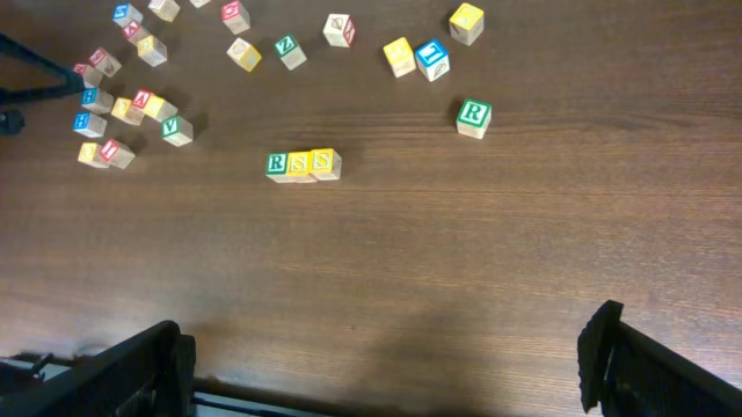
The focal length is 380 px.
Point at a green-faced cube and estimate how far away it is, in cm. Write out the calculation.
Pixel: (475, 115)
Edge pixels: (469, 135), (478, 102)
Apparent span = √((478 - 469)² + (135 - 102)²) = 34 px
Physical span ≈ 3.7 cm
Depth = focal length · physical span / apparent span = 380 · 3.7 / 34 = 41.4 cm
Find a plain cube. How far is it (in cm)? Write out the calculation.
Pixel: (176, 126)
Edge pixels: (163, 136), (191, 126)
Apparent span = √((191 - 163)² + (136 - 126)²) = 30 px
Physical span ≈ 4.2 cm
Depth = focal length · physical span / apparent span = 380 · 4.2 / 30 = 53.2 cm
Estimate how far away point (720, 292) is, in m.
0.34
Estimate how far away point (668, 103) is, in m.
0.40
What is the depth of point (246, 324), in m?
0.47
